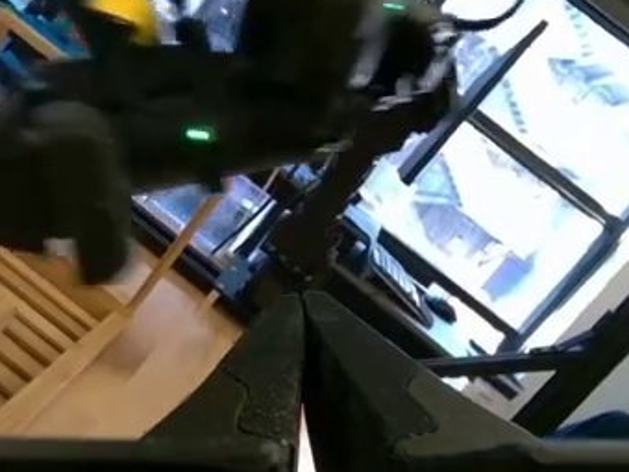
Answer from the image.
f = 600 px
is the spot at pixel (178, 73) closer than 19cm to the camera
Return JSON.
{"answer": false}
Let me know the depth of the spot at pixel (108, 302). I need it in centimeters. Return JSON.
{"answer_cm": 51.6}
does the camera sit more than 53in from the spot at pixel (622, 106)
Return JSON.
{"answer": true}
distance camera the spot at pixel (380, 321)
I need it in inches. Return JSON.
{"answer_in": 46.1}
